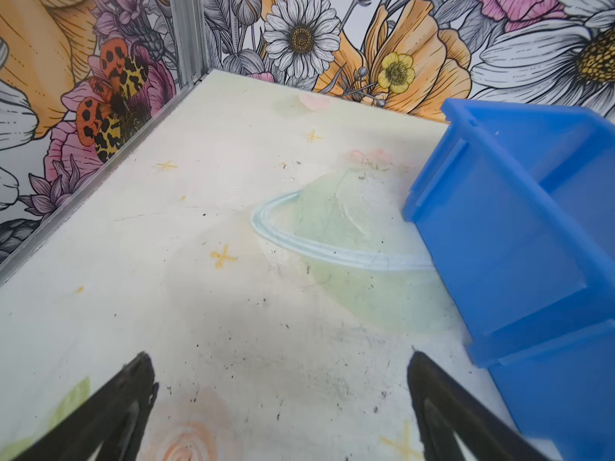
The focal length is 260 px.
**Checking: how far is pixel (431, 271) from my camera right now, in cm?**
26.6

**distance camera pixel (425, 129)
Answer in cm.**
42.8

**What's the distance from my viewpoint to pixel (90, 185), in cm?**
27.3

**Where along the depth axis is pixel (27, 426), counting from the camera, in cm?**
14.4

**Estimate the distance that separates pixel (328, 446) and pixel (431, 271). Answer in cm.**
17.0

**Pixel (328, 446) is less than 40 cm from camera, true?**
yes

